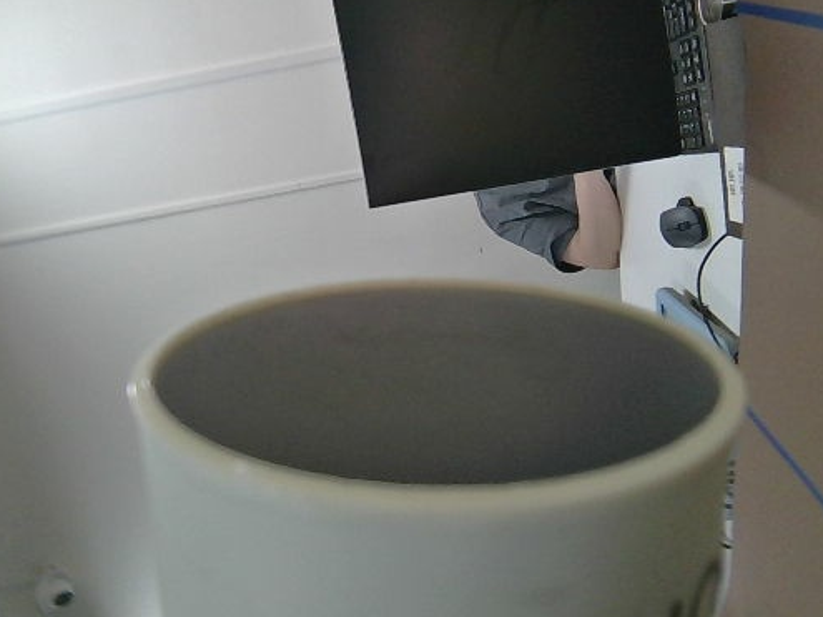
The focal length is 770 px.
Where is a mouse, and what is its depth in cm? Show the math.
Pixel: (684, 228)
Endpoints: (671, 208), (698, 244)
Apparent size = √((698 - 671)² + (244 - 208)²) = 45 px
Real size ≈ 6.2 cm
Distance = focal length · real size / apparent size = 770 · 6.2 / 45 = 106.1 cm
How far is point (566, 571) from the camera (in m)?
0.074
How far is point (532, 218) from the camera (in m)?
1.621
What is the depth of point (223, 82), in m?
2.546
